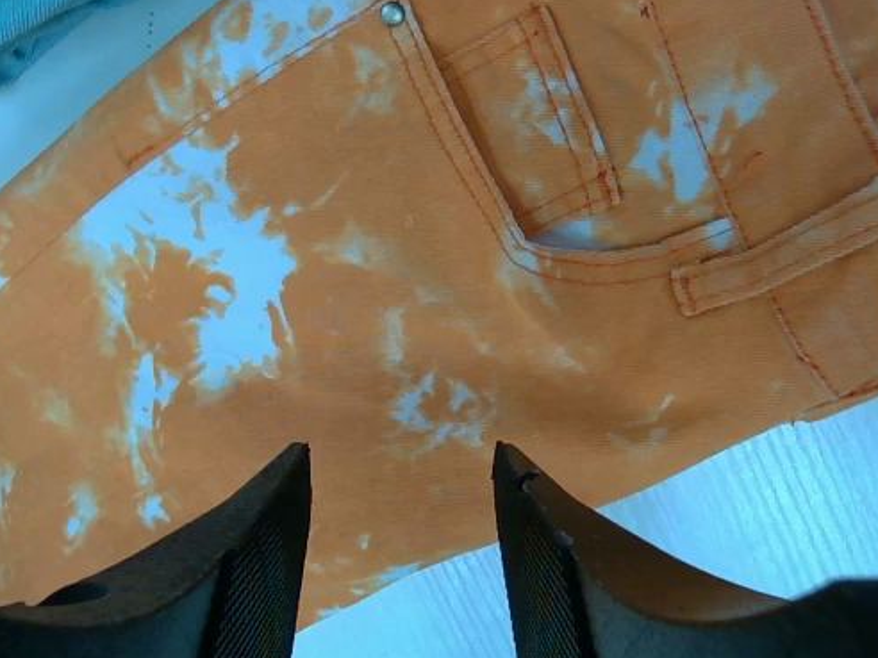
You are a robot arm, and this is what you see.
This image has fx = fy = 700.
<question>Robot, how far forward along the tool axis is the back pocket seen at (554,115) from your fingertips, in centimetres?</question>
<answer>11.2 cm.</answer>
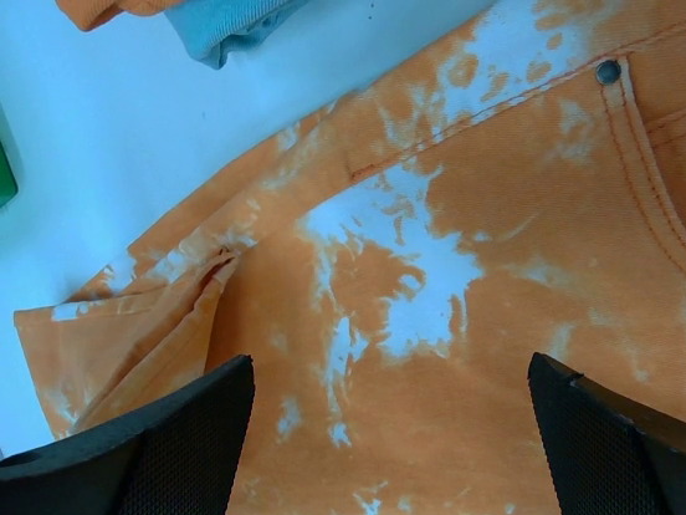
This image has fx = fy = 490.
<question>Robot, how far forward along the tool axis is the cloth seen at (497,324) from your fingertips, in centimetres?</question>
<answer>4.7 cm.</answer>
